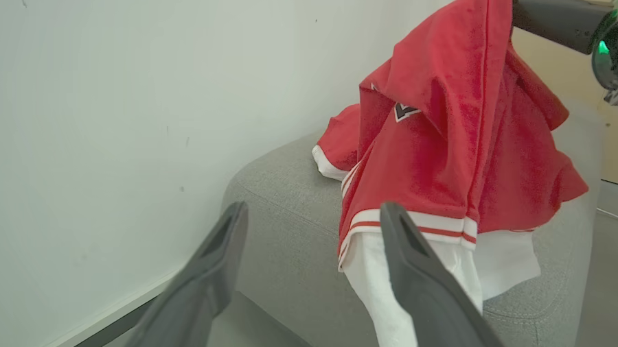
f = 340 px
(1) How far is point column 115, row 46 from me, looking through this camera, in cm? Format: JSON
Solution: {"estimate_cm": 51.5}
(2) checking depth order, point column 25, row 108 or point column 411, row 74 nearer the camera? Format: JSON
Solution: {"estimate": "point column 411, row 74"}
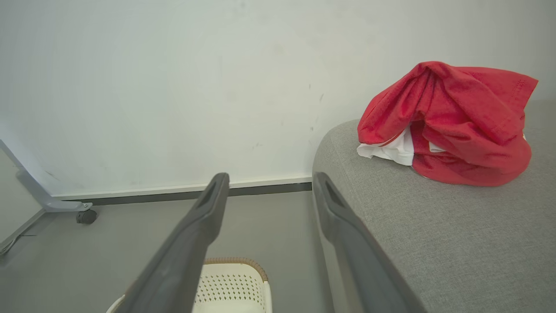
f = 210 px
(3) How far is point column 56, row 90 from me, looking through this camera, in cm? Format: JSON
Solution: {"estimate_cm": 59.9}
(4) checking depth order, point column 232, row 251 or point column 244, row 284 nearer the camera? Format: JSON
Solution: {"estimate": "point column 244, row 284"}
